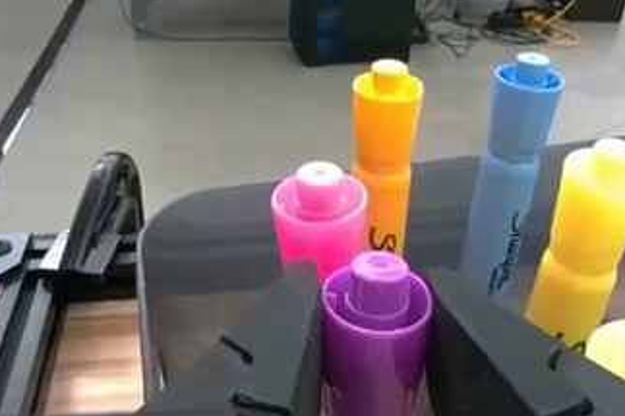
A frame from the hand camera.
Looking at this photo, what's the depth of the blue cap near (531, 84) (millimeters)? It's roughly 170 mm from the lens.
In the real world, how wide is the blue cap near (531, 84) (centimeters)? That'd be about 1.7 cm.
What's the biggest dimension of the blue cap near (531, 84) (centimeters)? My estimate is 3.0 cm.
